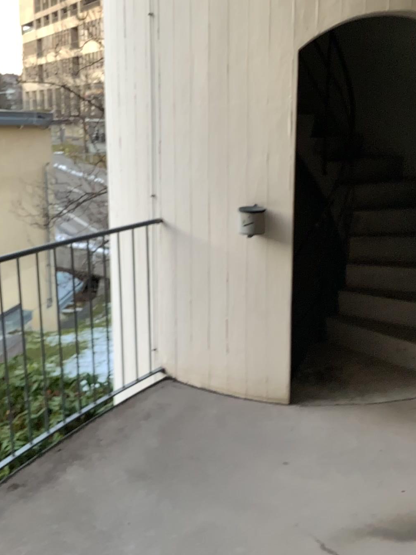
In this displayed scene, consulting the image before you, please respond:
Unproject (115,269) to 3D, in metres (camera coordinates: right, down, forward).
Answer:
(-0.61, -0.05, 4.39)

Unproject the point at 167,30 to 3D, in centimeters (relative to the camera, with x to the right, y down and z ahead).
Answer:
(-23, -143, 377)

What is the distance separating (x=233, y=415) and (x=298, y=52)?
232 cm

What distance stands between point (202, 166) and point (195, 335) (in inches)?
40.1

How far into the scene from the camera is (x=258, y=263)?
149 inches

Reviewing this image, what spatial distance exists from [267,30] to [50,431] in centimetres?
235

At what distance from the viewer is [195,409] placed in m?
3.82

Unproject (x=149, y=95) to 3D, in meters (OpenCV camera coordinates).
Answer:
(-0.35, -1.10, 3.96)

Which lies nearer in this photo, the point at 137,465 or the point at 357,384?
the point at 137,465

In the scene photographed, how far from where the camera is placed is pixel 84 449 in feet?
10.9

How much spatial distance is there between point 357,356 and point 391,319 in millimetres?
404

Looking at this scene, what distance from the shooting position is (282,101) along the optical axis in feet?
11.5

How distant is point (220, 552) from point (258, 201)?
185 cm

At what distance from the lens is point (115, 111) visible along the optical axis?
4168 mm

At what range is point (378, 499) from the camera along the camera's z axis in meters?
2.96

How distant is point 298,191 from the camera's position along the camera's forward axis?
187 inches

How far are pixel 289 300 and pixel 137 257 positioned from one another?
3.81ft

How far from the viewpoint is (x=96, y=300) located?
360 cm

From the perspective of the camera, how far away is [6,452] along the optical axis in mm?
3140
